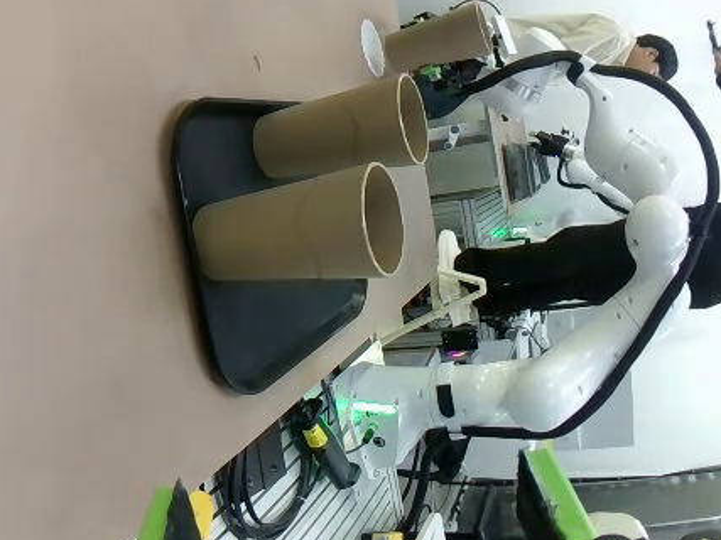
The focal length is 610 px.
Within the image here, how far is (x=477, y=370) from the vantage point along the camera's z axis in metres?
0.975

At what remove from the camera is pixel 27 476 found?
0.301m

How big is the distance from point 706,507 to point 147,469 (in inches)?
139.27

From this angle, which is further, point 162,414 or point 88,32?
point 162,414

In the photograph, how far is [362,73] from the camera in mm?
895

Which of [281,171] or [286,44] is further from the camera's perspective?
[286,44]

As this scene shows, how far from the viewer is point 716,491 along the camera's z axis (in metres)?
3.027

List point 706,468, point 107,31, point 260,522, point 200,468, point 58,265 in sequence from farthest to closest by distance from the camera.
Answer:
point 706,468 > point 260,522 > point 200,468 > point 107,31 > point 58,265

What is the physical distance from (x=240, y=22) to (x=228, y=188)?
183mm

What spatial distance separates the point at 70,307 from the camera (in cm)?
35.0

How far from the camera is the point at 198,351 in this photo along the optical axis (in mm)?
472

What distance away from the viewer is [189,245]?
0.470 m

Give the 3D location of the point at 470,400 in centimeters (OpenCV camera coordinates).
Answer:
(17.3, 20.7, 94.5)

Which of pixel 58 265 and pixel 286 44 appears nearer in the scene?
pixel 58 265

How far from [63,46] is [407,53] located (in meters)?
0.700

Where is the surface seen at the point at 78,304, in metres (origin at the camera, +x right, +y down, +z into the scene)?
(-0.177, 0.023, 0.357)

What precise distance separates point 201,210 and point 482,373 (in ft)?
2.026

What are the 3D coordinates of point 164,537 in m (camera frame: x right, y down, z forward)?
(-0.035, 0.049, 0.100)

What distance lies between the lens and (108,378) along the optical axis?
37.7 centimetres

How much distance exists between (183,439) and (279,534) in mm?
450

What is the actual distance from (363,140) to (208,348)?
0.718 feet

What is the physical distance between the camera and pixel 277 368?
574 millimetres

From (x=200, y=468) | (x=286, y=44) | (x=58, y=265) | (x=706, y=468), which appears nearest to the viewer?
(x=58, y=265)
